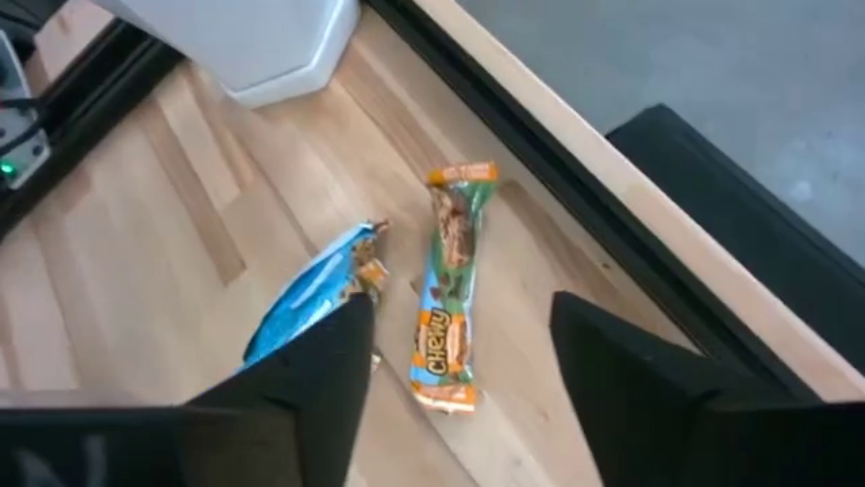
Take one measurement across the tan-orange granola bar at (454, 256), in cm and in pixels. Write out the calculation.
True span ≈ 13.4 cm
Endpoints: (441, 410), (463, 163)
Apparent span = √((463 - 441)² + (410 - 163)²) = 248 px
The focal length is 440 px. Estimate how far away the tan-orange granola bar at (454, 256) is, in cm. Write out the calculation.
Distance from the camera = focal length × true span / apparent span = 440 × 13.4 / 248 = 23.8 cm
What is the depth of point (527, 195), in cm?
25.2
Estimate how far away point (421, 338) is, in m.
0.236
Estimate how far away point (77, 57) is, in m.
0.390
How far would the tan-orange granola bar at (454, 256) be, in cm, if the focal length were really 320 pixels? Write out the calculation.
Distance from the camera = focal length × true span / apparent span = 320 × 13.4 / 248 = 17.3 cm
